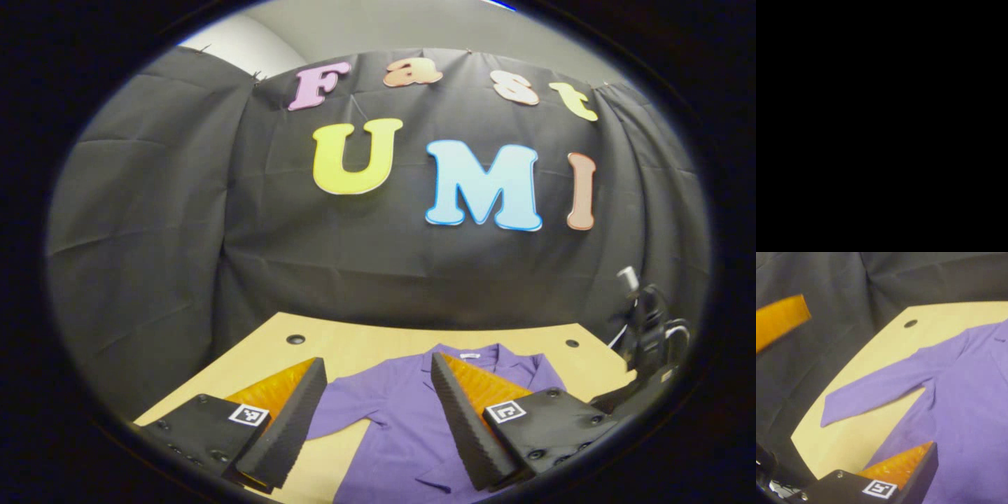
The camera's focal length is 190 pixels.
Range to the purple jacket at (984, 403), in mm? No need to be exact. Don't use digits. two hundred thirty-six millimetres
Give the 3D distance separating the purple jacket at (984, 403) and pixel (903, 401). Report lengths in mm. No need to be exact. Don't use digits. one hundred forty-one millimetres
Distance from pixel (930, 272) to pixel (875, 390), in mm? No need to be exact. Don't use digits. five hundred thirty-four millimetres
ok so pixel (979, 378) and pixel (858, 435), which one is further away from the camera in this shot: pixel (858, 435)
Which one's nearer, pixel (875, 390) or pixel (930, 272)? pixel (875, 390)
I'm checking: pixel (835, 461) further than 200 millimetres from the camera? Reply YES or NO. YES
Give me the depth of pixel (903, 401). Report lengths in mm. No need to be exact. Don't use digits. three hundred twenty-nine millimetres
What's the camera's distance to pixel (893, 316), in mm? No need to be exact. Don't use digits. nine hundred forty-seven millimetres
